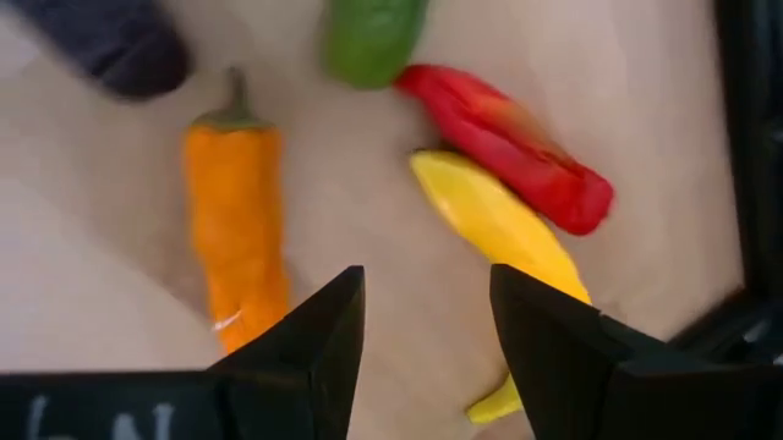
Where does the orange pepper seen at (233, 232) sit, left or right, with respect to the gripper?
The orange pepper seen at (233, 232)? left.

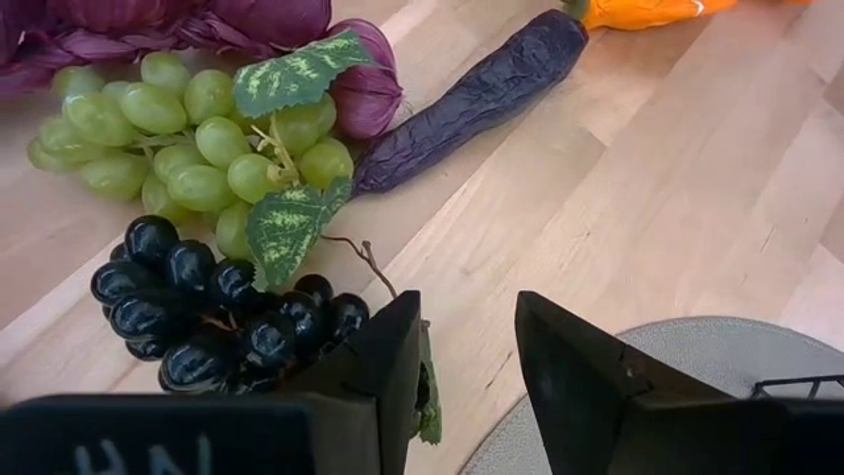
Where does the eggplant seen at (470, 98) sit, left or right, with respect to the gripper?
The eggplant seen at (470, 98)? right.

